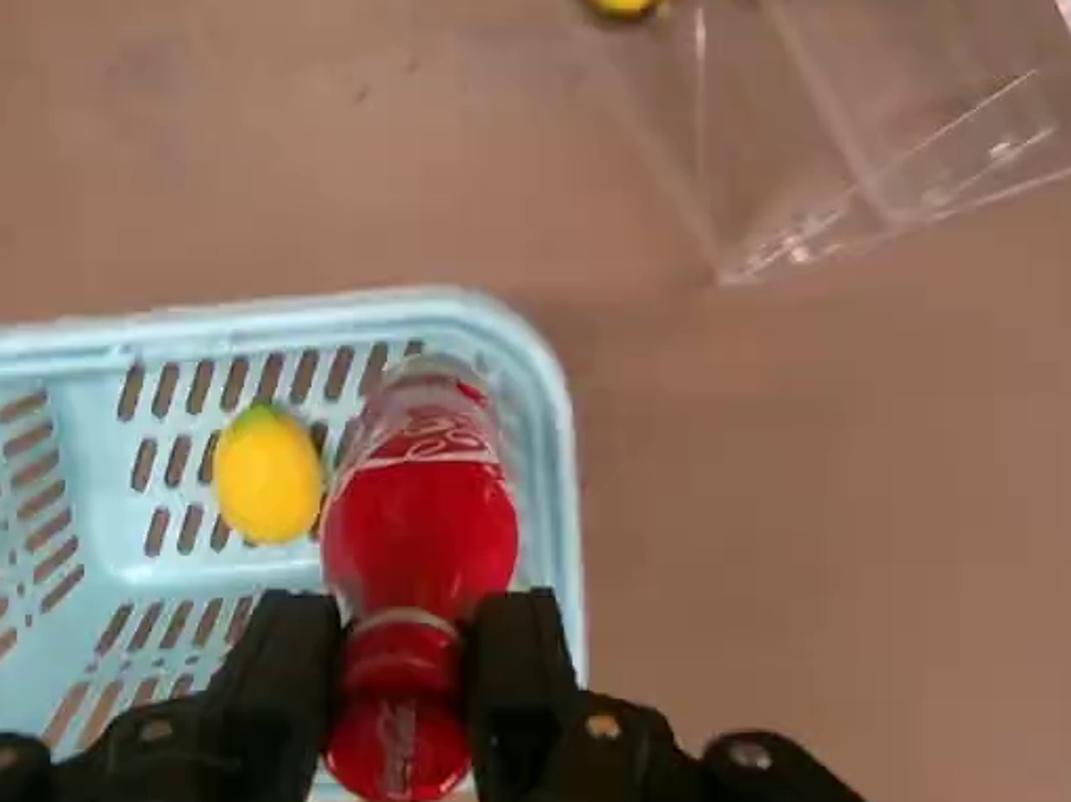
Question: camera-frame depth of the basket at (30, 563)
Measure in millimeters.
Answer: 458 millimeters

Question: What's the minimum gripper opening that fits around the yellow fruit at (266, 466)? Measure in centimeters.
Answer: 6.3 centimeters

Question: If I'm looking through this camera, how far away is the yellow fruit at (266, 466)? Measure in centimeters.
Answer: 46.9 centimeters

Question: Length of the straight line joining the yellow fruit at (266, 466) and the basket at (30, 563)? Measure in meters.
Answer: 0.143 meters

